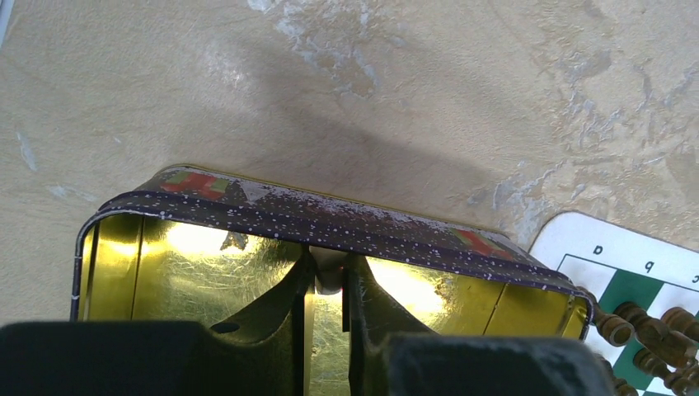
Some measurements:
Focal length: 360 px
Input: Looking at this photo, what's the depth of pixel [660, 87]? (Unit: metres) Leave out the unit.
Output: 0.166
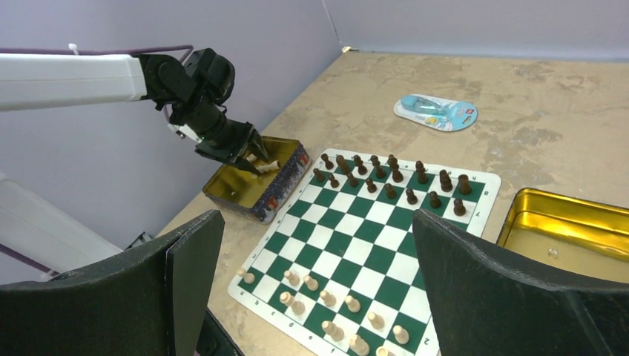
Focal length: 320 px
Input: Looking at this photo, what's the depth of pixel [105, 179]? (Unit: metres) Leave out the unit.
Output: 0.649
